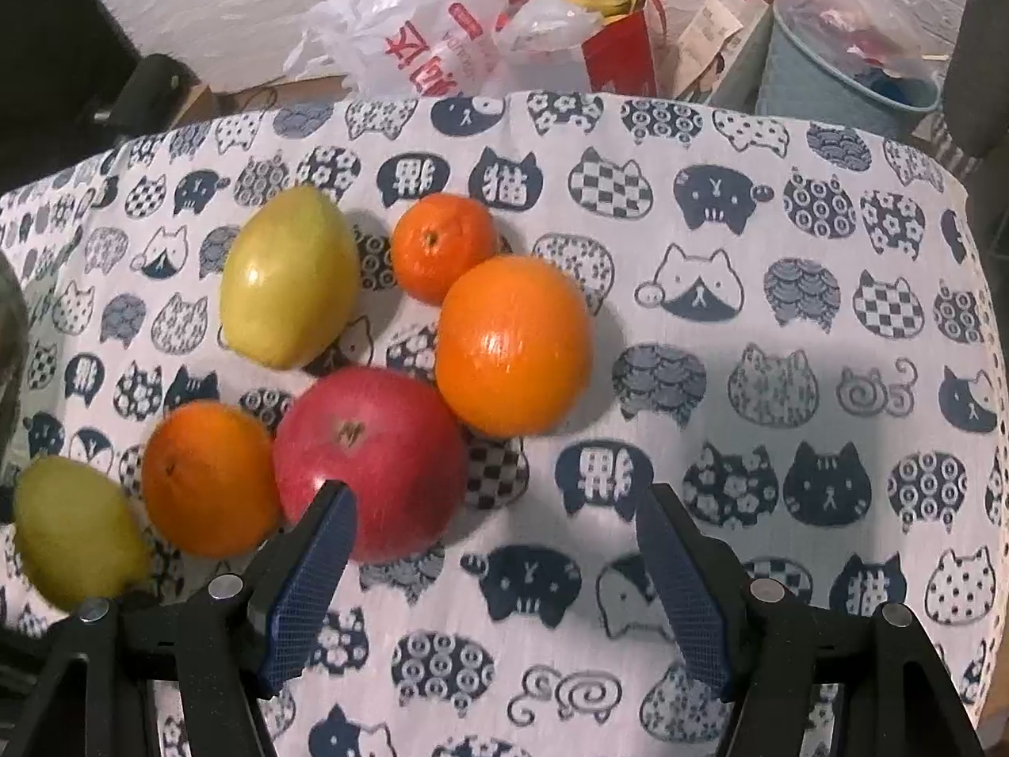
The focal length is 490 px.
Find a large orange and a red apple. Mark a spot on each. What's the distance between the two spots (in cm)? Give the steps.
Large orange: pixel (514, 332), depth ≈ 15.2 cm
Red apple: pixel (372, 429), depth ≈ 14.9 cm
Difference across the image ≈ 5.3 cm
Depth difference = 15.2 - 14.9 = 0.3 cm
Total distance = sqrt(difference across the image^2 + depth difference^2) = sqrt(5.3^2 + 0.3^2) = 5.3 cm
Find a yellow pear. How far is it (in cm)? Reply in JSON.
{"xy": [293, 275], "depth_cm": 17.8}
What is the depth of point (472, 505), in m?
0.19
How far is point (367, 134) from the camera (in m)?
0.24
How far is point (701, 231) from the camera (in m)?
0.21
